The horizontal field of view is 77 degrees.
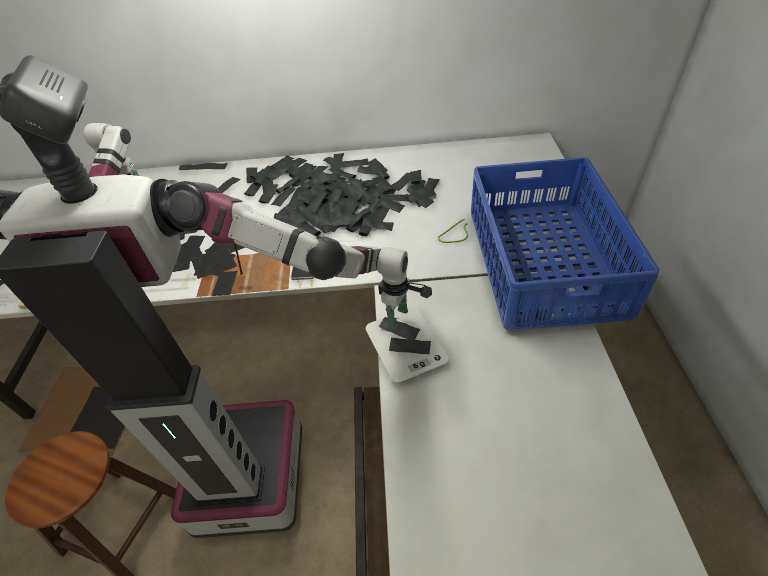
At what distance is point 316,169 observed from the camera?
6.515 ft

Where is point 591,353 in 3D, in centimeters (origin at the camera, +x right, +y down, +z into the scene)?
(56.3, 17.8, 130.1)

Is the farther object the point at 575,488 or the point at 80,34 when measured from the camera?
the point at 80,34

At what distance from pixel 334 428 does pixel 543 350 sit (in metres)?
1.040

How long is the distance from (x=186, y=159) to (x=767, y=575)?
264.3cm

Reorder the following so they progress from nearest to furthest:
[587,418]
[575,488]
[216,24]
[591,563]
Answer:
[591,563] → [575,488] → [587,418] → [216,24]

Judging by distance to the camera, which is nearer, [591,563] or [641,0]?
[591,563]

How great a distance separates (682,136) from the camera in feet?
6.471

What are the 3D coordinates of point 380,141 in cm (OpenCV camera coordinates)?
(-1.5, -63.7, 208.3)

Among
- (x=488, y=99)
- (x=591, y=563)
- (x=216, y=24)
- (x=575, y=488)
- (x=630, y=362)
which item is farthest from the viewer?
(x=630, y=362)

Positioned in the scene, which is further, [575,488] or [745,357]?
[745,357]

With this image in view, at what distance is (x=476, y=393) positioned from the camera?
124.1 centimetres

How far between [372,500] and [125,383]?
3.080ft

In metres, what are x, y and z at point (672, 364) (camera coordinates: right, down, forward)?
(1.274, 0.338, 2.117)

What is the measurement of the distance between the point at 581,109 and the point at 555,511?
165.1 centimetres

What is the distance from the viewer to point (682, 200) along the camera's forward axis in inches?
79.05

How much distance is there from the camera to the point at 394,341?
4.391ft

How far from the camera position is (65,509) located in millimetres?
1405

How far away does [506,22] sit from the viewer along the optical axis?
1761 mm

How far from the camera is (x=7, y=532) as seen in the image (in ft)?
5.949

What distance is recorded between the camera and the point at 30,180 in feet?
6.921

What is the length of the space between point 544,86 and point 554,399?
1338 mm

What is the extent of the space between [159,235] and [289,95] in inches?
45.30
